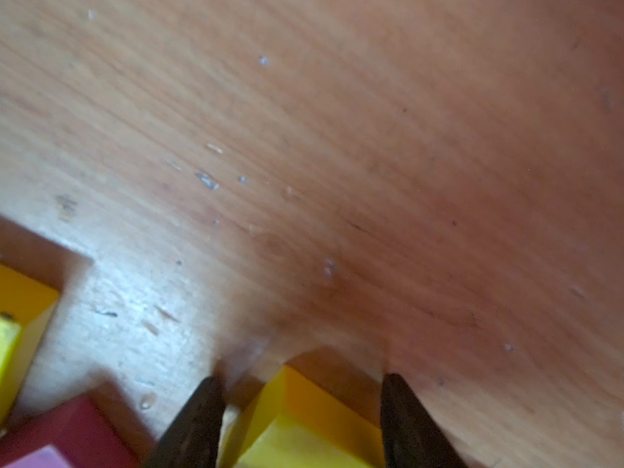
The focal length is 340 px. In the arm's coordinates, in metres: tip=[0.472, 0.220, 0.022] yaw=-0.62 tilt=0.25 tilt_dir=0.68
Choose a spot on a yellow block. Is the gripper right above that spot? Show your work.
Yellow block: at (302, 452)
Going straight down, the gripper lands at: (307, 398)
Gap right in the picture ≈ -0.002 m
Gap up in the picture ≈ -0.004 m
Picture right, in the arm's axes = (cos(yaw), sin(yaw)) = (cos(-0.62), sin(-0.62)) = (0.814, -0.581)
Picture up, in the arm's axes = (-sin(yaw), cos(yaw)) = (0.581, 0.814)
Move = gap right × picture right + gap up × picture up = -0.002 × (0.814, -0.581) + (-0.004) × (0.581, 0.814) = (-0.004, -0.002) m
Target = tip + move = (0.472, 0.220) + (-0.004, -0.002) = (0.468, 0.218) m
Length of the move = √((-0.004)² + (-0.002)²) = 0.004 m
Lined up (within 0.02 m)? 0.004 < 0.02, so yes
